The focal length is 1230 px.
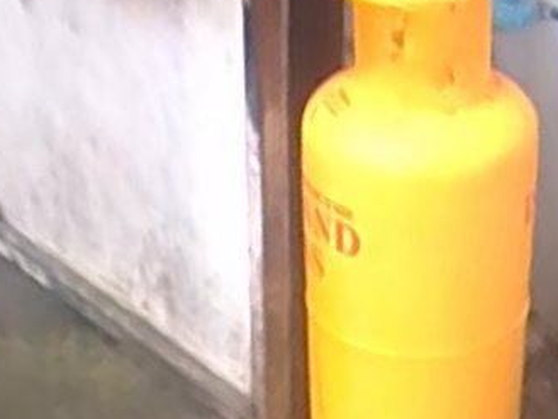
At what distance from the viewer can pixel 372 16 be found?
5.795 ft

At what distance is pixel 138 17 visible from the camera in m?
2.152

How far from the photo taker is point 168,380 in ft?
7.590

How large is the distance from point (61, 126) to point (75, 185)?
0.412 ft

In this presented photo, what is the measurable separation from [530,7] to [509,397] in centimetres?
59.1

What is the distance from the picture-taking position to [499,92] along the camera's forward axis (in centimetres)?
174.1

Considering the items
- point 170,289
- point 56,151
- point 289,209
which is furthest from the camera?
point 56,151

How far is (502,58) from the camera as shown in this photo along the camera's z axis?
194.5cm

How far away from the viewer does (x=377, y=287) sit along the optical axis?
5.726 ft

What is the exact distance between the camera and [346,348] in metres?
1.861

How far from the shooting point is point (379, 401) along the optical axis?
1842 mm

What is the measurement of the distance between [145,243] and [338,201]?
69.8cm

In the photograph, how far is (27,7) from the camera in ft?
8.081

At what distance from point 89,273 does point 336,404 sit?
0.820m

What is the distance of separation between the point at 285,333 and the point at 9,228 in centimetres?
102.5

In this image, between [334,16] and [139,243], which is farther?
[139,243]

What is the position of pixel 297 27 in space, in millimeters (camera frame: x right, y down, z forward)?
(32, -314, 2136)

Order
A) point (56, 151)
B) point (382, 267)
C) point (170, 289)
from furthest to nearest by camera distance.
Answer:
point (56, 151)
point (170, 289)
point (382, 267)

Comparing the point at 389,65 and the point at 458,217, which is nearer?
the point at 458,217

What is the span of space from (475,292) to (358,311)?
23.7cm

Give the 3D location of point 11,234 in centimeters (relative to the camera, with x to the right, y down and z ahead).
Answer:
(-60.9, 5.8, 282.1)

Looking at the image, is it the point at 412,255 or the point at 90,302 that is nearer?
the point at 412,255

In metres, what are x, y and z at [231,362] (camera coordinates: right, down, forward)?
(-0.084, 0.270, 2.177)
